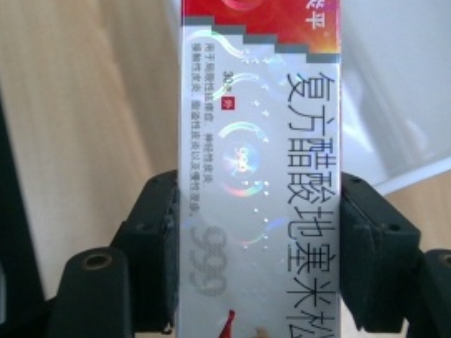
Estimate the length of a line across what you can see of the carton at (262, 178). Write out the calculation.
True size ≈ 3.9 cm
Edges: (178, 178), (340, 178)
Size in pixels = 340 - 178 = 162 px
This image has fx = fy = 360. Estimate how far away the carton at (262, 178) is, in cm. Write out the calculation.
Distance from the camera = focal length × true size / size in pixels = 360 × 3.9 / 162 = 8.7 cm
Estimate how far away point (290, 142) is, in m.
0.088
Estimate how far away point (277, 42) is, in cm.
8.9
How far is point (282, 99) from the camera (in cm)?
8.8
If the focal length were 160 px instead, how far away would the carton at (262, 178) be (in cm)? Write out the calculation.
Distance from the camera = focal length × true size / size in pixels = 160 × 3.9 / 162 = 3.9 cm
